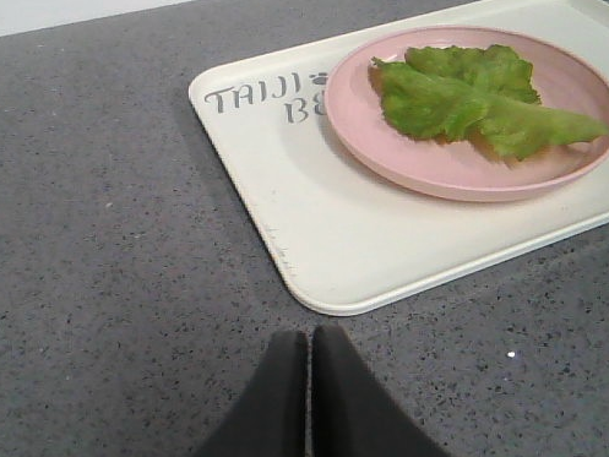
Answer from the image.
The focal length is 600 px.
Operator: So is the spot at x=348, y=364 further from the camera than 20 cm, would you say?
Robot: Nope.
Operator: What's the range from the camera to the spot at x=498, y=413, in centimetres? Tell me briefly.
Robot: Roughly 28 cm from the viewpoint.
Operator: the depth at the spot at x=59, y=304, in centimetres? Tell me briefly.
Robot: 33 cm.
